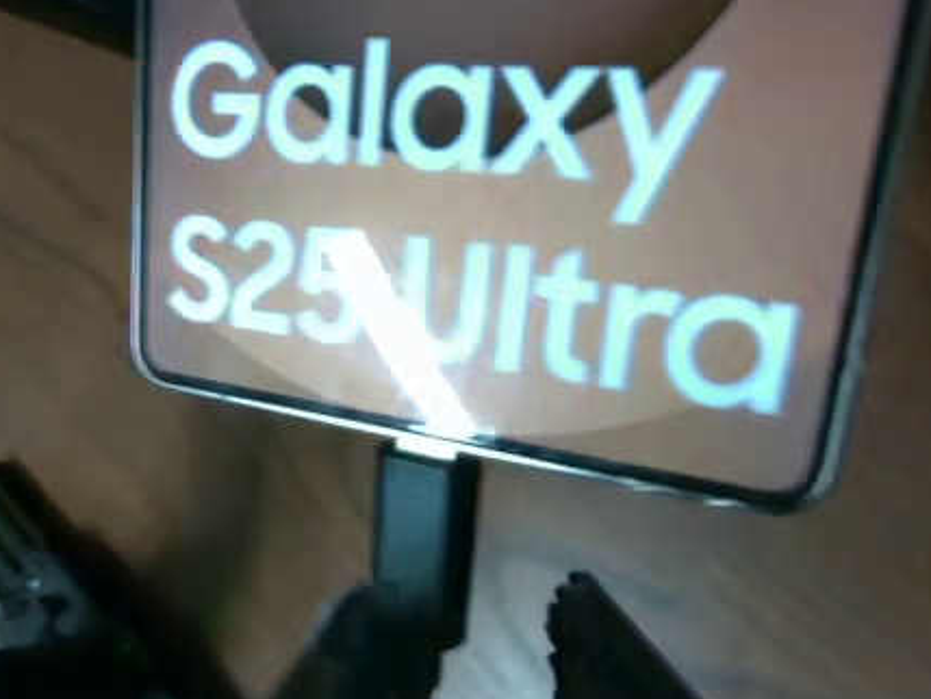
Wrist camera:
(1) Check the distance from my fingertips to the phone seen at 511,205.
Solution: 5.8 centimetres
